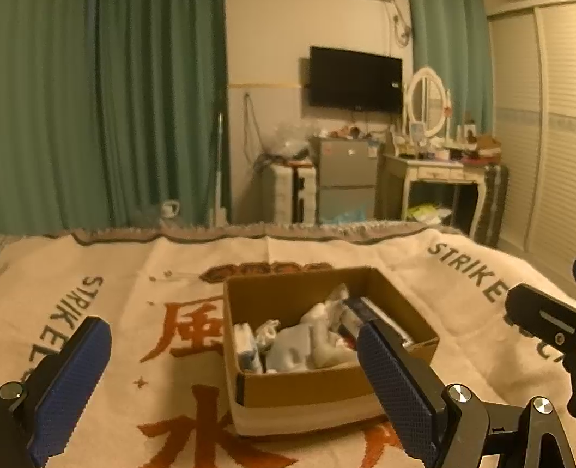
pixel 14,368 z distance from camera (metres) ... 0.3
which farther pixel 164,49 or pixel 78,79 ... pixel 164,49
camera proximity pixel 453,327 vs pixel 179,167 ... pixel 453,327
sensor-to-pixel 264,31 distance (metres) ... 2.0
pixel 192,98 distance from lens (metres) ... 2.1
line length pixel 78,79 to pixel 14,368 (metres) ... 2.0
